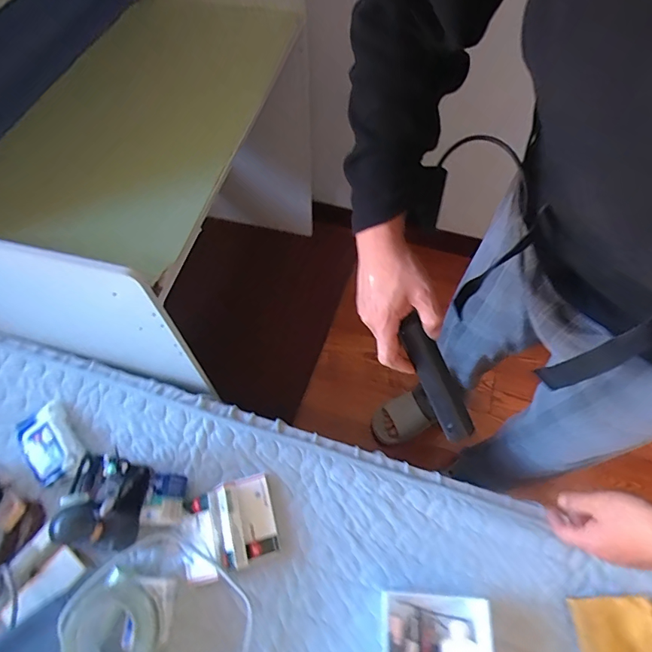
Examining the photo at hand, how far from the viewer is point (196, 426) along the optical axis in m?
0.753

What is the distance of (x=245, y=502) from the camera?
694 mm

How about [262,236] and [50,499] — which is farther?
[262,236]

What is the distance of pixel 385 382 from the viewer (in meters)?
1.315

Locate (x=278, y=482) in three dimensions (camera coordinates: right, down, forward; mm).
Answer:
(-82, 269, 727)

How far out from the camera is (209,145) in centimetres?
111.2

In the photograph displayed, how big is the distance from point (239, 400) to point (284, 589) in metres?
0.919

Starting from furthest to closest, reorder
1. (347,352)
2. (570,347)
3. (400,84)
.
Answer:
(347,352)
(570,347)
(400,84)

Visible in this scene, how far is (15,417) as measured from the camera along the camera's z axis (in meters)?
0.782

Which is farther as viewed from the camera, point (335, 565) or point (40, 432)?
point (40, 432)

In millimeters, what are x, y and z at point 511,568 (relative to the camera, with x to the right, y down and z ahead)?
(286, 374, 649)

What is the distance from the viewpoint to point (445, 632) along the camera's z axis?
2.030 feet

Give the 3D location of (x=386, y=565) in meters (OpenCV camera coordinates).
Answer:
(0.096, 0.380, 0.670)

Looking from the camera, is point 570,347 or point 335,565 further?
point 335,565

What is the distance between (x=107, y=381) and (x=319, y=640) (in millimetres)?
570

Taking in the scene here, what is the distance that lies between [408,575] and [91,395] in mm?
637

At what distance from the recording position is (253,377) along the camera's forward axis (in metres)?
1.555

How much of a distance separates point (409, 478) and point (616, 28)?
2.153 ft

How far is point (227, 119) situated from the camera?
110.9 cm

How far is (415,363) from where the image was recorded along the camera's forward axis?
48.3 cm

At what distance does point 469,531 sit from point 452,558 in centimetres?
5.0

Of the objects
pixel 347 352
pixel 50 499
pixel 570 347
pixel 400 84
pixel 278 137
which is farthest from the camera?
pixel 347 352

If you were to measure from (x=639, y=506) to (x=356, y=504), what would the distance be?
403mm
